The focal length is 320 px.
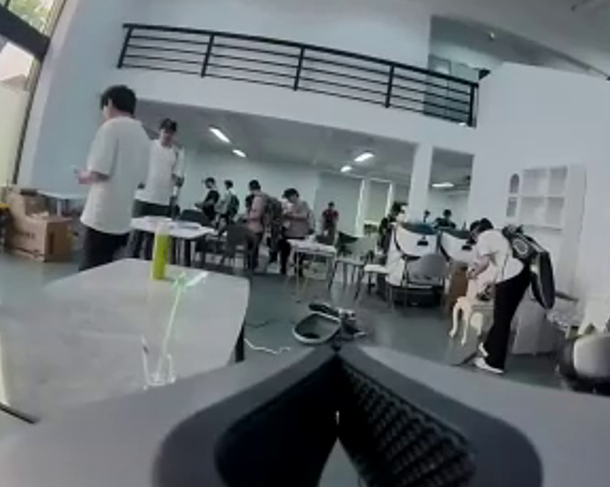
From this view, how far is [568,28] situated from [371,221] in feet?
19.790

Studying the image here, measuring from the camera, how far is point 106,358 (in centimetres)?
66.1

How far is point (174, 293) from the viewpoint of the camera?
3.878 feet

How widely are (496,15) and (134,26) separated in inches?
255.40

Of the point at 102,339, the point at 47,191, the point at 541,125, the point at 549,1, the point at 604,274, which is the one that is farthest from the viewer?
the point at 549,1

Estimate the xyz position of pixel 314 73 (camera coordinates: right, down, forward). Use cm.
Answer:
(12.1, -266.3, 453.4)

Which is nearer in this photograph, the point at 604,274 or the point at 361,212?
the point at 604,274

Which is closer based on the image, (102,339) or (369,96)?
(102,339)

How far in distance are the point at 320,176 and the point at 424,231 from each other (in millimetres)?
3616

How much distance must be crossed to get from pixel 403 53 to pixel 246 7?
2.767 metres

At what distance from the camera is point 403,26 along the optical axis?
174.68 inches

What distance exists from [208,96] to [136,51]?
1.685 meters

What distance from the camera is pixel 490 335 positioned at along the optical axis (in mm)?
2413

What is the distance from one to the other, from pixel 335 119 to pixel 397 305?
9.055ft

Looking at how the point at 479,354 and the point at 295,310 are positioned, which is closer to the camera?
the point at 479,354

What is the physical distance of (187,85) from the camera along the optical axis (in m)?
4.344

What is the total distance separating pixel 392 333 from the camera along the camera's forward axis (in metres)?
3.001

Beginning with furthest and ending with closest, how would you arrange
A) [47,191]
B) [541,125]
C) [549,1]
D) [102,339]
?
[549,1] > [47,191] > [541,125] > [102,339]

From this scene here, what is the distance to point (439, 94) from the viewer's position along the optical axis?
4.572 metres

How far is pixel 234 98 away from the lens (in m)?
4.376

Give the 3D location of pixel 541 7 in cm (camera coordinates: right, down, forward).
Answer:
(461.4, -447.7, 418.8)

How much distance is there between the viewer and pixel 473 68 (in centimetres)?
595.4

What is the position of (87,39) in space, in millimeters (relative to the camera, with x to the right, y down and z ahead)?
(-3239, -2815, 3586)
